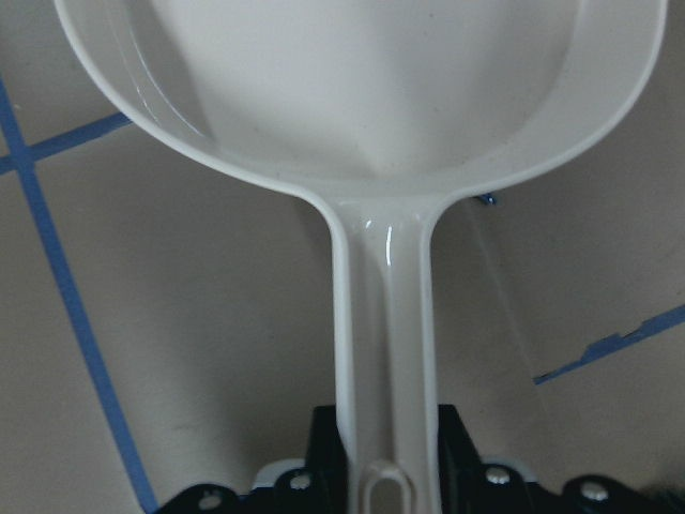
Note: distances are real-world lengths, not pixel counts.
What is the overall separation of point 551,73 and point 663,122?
0.150 metres

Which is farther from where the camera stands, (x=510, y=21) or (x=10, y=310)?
(x=10, y=310)

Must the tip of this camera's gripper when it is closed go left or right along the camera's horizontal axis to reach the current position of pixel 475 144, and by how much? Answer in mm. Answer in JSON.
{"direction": "right", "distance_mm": 41}

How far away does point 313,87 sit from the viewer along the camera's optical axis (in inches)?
8.02

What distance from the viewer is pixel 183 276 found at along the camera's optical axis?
0.297 m

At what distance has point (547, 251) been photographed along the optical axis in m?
0.304

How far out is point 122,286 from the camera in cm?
29.5

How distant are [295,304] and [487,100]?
0.158 m

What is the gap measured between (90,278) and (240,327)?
0.305ft

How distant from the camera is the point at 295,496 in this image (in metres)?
0.107

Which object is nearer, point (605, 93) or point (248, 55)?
point (605, 93)

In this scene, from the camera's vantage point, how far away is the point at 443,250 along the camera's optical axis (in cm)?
30.2

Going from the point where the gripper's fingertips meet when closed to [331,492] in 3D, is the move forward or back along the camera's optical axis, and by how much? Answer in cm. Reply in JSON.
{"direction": "back", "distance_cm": 4.1}

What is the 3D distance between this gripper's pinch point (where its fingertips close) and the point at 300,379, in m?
0.144

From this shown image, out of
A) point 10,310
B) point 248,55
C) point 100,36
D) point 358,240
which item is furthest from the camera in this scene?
point 10,310

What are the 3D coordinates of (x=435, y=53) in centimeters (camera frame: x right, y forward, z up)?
(3.8, 20.9, 8.7)

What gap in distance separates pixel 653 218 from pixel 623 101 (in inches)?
6.76

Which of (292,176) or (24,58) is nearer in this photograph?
(292,176)

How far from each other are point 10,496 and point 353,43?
1.022 ft

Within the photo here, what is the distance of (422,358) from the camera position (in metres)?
0.144

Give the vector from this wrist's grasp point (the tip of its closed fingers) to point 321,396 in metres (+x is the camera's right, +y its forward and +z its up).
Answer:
(-0.027, 0.138, -0.025)

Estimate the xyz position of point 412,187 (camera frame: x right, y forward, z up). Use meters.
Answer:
(0.023, 0.168, 0.024)

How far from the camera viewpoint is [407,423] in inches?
5.55

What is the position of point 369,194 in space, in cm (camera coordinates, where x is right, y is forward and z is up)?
(0.8, 15.9, 2.1)

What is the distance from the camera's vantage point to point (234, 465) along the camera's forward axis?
295 mm

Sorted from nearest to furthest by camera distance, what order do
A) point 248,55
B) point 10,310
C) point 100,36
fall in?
point 100,36 → point 248,55 → point 10,310
